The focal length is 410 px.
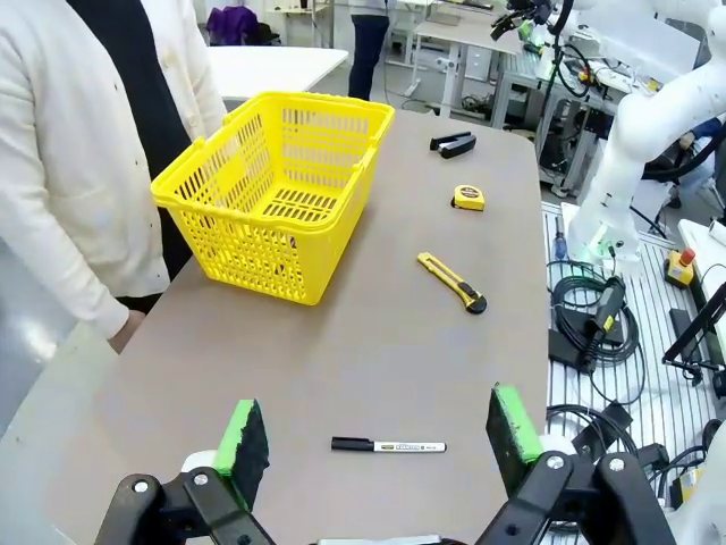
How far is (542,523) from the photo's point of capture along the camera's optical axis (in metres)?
0.07

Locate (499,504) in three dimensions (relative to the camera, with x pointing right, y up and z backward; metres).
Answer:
(0.163, -0.269, -0.414)

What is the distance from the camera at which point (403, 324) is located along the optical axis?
0.59m

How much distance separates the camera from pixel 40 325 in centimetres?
154.3

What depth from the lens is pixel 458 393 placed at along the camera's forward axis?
51.8cm

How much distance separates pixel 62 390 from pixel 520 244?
5.693 ft

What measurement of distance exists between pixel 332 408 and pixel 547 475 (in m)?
0.44

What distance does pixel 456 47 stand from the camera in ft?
6.64

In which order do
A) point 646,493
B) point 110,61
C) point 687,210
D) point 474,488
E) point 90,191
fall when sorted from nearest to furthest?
point 646,493, point 474,488, point 110,61, point 90,191, point 687,210

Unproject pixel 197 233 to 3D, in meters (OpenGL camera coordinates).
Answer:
(-0.220, 0.059, -0.519)

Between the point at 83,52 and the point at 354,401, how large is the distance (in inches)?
23.92

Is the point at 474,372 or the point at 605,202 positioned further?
the point at 605,202

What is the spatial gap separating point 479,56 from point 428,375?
12.710 ft

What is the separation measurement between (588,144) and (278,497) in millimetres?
2477

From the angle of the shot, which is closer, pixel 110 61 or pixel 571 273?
pixel 110 61

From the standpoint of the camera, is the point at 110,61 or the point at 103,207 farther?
the point at 103,207

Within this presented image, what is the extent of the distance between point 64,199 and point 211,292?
0.951 feet

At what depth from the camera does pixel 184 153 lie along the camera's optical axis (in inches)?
21.13

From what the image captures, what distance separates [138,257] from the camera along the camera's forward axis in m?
0.67

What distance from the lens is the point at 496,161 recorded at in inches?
36.36

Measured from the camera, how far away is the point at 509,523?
7.3cm

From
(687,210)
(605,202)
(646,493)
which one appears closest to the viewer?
(646,493)

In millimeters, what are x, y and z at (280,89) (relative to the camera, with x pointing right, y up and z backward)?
(-265, 615, -1232)
